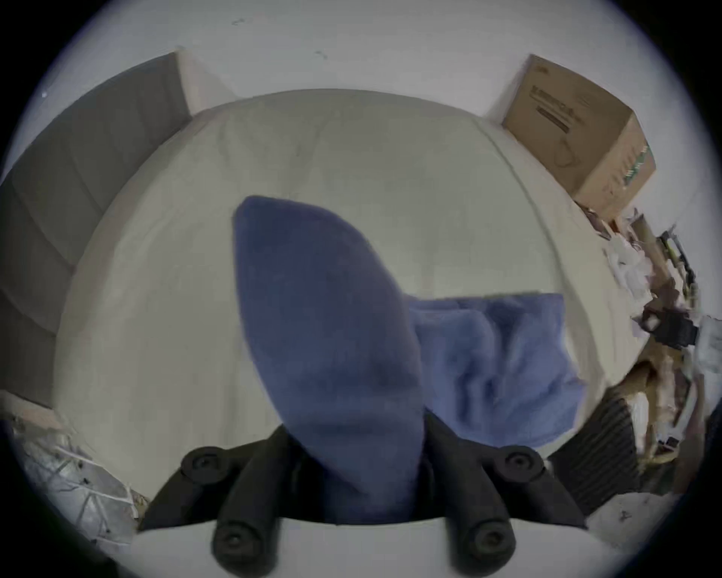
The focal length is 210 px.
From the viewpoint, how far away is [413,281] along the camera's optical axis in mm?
229

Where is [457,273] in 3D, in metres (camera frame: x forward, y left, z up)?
(0.242, -0.116, 0.020)

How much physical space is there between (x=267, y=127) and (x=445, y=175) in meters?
0.426

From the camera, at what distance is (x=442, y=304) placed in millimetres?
221

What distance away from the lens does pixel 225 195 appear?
0.264 m

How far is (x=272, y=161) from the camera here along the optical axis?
0.311 meters

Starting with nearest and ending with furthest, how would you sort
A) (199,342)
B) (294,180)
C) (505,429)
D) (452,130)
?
(505,429)
(199,342)
(294,180)
(452,130)

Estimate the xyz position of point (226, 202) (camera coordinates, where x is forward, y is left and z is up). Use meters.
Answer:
(0.257, 0.197, 0.129)

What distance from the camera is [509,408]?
0.146 meters

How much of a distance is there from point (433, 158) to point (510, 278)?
28.4cm

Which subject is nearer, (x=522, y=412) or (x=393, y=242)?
(x=522, y=412)

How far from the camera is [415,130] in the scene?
434 mm

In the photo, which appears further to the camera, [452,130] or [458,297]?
[452,130]

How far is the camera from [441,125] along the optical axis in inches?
19.46

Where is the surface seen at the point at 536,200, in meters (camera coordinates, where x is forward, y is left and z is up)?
(0.375, -0.425, 0.217)

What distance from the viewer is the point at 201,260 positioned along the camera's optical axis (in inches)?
8.28

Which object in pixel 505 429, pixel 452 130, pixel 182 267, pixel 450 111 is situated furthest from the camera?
pixel 450 111

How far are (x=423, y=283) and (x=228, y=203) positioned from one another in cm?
29.0

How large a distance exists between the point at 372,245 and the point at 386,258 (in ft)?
0.073

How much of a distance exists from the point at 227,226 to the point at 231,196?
6.7 cm

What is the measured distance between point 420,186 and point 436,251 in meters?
0.131

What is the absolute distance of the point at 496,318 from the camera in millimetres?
202

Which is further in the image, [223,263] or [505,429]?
[223,263]
